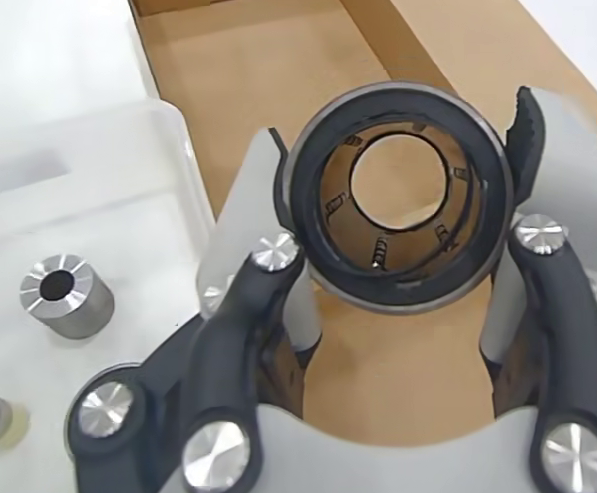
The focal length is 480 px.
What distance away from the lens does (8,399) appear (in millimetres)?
352

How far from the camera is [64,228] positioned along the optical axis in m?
0.392

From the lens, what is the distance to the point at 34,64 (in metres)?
0.448

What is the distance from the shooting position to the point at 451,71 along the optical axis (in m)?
0.380

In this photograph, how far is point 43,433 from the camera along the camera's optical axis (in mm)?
345

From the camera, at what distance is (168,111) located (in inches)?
12.57

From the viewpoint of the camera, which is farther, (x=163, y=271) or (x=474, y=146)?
(x=163, y=271)

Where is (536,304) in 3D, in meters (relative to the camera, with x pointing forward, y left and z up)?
(0.078, -0.039, -0.011)

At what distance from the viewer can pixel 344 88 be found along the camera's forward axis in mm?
447

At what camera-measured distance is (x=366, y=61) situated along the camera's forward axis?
46.0cm

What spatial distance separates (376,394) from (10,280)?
255 millimetres

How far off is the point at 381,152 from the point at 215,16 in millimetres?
222

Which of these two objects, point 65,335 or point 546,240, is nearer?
point 546,240

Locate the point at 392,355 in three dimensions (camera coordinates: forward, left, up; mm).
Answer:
(359, -65, -77)

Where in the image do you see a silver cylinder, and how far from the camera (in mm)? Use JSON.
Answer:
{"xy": [67, 295], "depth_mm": 322}

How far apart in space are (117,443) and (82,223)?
341 millimetres

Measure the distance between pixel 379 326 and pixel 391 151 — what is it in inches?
5.95

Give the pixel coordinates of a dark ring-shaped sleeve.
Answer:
(399, 295)

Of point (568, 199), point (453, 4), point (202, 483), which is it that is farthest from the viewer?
point (453, 4)
